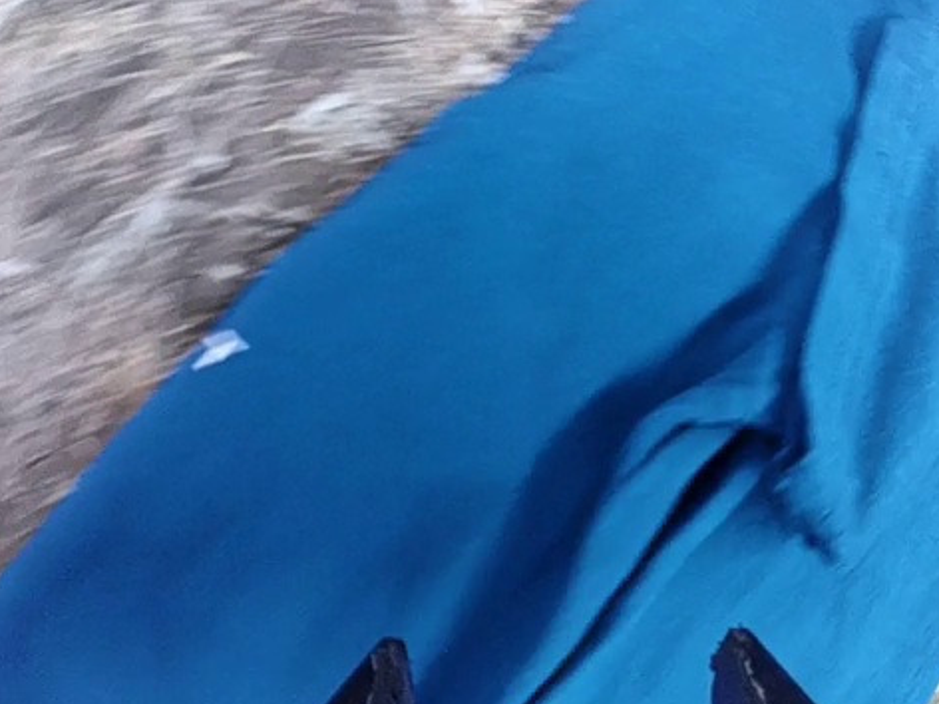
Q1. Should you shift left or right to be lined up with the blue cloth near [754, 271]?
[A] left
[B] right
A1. [B]

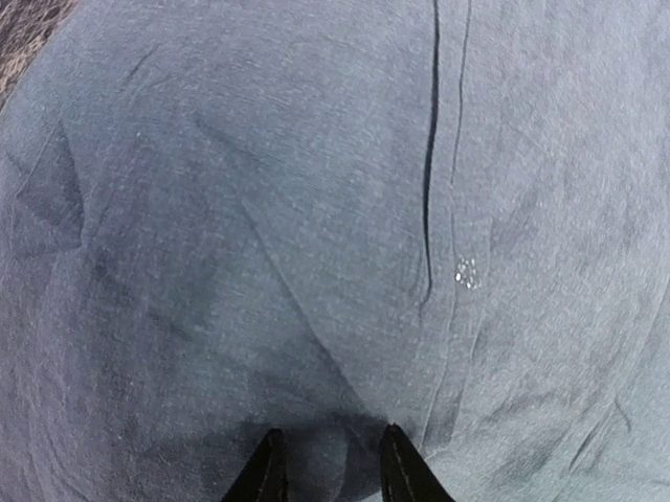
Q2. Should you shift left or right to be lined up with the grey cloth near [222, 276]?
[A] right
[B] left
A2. [B]

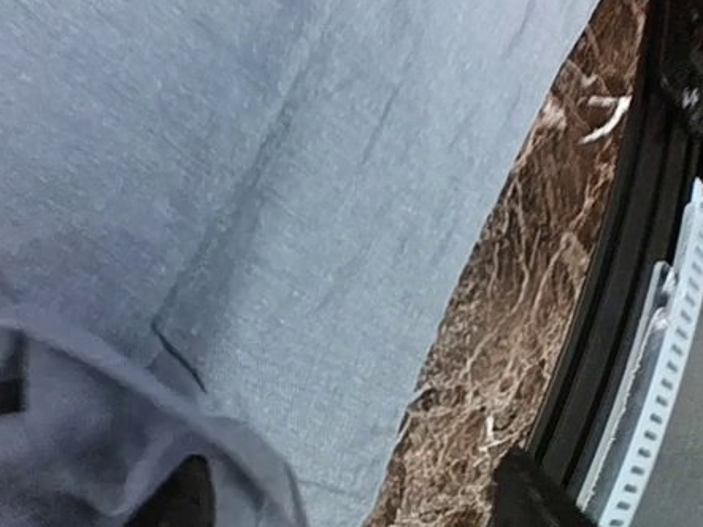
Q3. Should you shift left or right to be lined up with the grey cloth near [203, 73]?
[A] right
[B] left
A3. [B]

